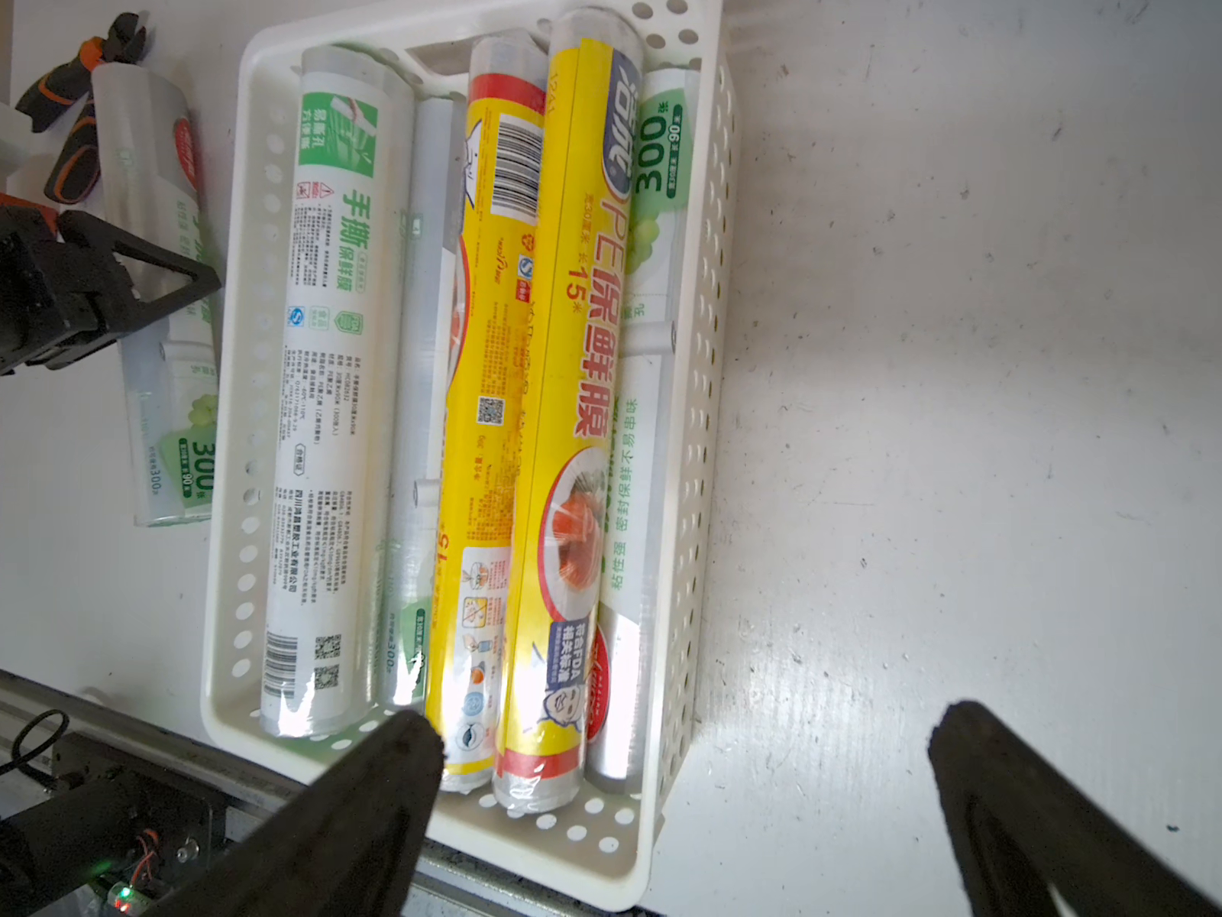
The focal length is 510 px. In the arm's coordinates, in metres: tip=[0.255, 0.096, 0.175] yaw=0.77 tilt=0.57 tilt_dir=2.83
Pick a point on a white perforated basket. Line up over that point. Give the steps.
White perforated basket: at (585, 848)
Going straight down, the gripper lands at: (781, 576)
Error right in the image ~ -0.074 m
Error up in the image ~ -0.097 m
Image right, in the arm's axes = (cos(yaw), sin(yaw)) = (cos(0.77), sin(0.77)) = (0.718, 0.696)
Image up, in the arm's axes = (-sin(yaw), cos(yaw)) = (-0.696, 0.718)
Move = error right * image right + error up * image up = -0.074 * (0.718, 0.696) + (-0.097) * (-0.696, 0.718) = (0.014, -0.121) m
New position = tip + move = (0.255, 0.096) + (0.014, -0.121) = (0.269, -0.025) m
Distance to move = sqrt(0.014**2 + (-0.121)**2) = 0.122 m
Lined up before moving (within 0.02 m)? 0.122 >= 0.02, so no
